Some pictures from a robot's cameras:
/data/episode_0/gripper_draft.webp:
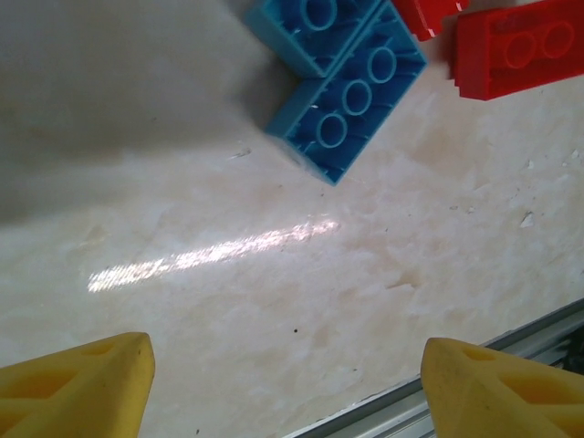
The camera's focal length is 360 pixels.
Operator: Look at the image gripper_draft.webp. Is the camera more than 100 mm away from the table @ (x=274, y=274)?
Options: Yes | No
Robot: Yes
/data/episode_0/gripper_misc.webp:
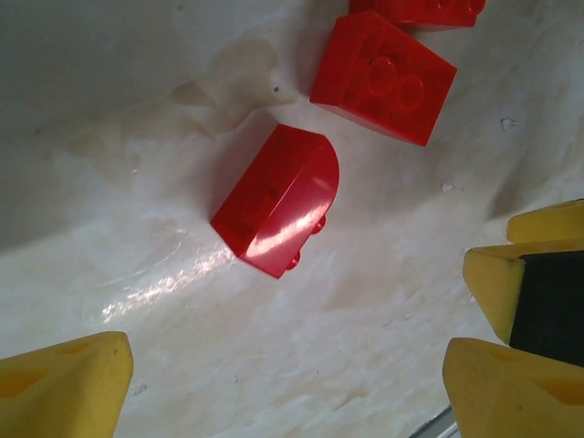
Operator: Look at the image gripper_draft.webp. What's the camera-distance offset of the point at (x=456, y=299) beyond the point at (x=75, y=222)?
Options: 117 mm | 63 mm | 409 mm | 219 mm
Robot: 117 mm
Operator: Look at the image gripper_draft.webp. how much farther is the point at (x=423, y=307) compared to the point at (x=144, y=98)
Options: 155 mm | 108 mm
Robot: 108 mm
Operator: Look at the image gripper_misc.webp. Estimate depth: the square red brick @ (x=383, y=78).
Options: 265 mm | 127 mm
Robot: 127 mm
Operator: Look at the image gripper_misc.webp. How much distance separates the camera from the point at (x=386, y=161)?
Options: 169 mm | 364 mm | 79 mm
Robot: 169 mm
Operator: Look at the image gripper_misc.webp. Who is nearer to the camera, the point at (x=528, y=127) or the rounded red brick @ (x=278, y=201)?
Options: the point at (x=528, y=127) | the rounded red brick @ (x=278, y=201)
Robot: the rounded red brick @ (x=278, y=201)
